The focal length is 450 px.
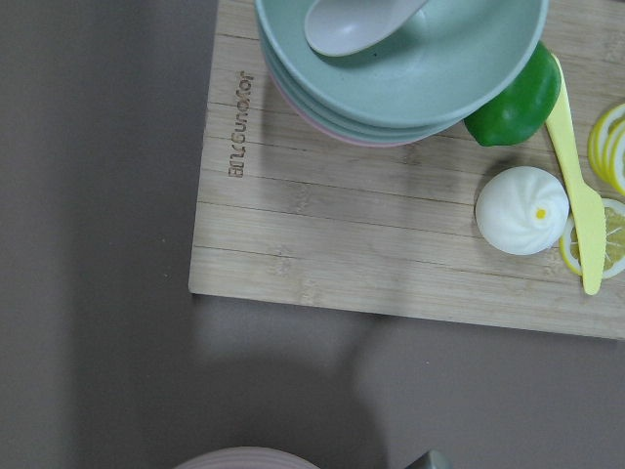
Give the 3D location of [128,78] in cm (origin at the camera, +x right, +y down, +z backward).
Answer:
(-12.9, -10.8, -31.5)

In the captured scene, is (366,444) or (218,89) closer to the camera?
(218,89)

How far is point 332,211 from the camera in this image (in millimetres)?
316

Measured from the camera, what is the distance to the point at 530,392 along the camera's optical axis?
355mm

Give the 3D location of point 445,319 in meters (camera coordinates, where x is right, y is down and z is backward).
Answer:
(0.096, 0.063, -0.330)

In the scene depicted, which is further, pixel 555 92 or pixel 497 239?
pixel 497 239

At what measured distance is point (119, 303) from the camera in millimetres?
330

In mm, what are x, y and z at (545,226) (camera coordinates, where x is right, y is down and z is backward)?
(149, -4, -290)

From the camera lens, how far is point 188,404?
34.0 cm

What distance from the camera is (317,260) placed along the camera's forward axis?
12.56 inches

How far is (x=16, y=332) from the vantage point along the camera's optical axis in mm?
328

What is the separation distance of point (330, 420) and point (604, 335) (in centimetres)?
21.7

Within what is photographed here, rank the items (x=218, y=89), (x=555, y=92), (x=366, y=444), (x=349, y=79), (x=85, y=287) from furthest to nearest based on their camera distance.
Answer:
(x=366, y=444) > (x=85, y=287) > (x=218, y=89) > (x=555, y=92) > (x=349, y=79)

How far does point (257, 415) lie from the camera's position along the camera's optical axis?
0.344m

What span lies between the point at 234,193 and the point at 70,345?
167mm

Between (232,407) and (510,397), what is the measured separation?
21.6cm

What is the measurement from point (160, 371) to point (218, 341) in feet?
0.159

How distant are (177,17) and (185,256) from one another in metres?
0.168

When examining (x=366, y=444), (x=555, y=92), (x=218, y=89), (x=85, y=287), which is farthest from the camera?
(x=366, y=444)

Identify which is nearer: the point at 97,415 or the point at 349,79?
the point at 349,79

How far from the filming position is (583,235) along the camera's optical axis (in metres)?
0.322

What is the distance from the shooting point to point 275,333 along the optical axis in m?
0.339

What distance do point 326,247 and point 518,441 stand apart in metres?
0.222
